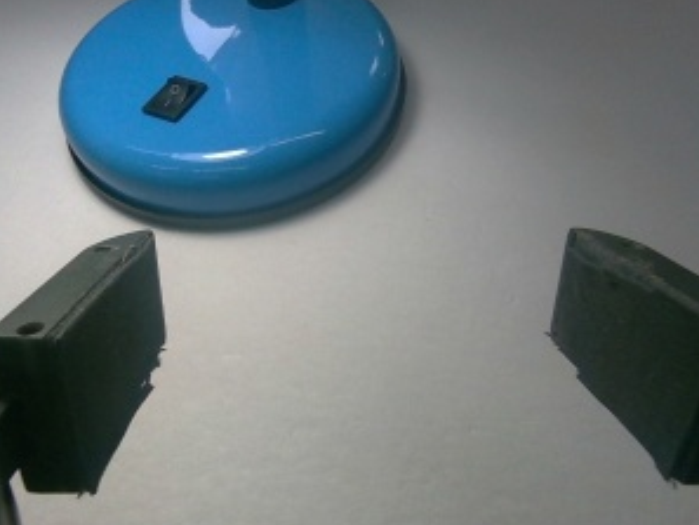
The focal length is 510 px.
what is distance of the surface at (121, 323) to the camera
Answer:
The distance between the lens and the surface at (121, 323) is 3.1 inches.
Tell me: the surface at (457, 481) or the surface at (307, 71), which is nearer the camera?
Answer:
Looking at the surface at (457, 481) and the surface at (307, 71), the camera sits closer to the surface at (457, 481).
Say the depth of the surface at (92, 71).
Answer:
In camera coordinates, the surface at (92, 71) has a depth of 7.6 inches.
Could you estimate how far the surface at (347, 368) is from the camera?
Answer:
The camera is separated from the surface at (347, 368) by 6.0 inches.
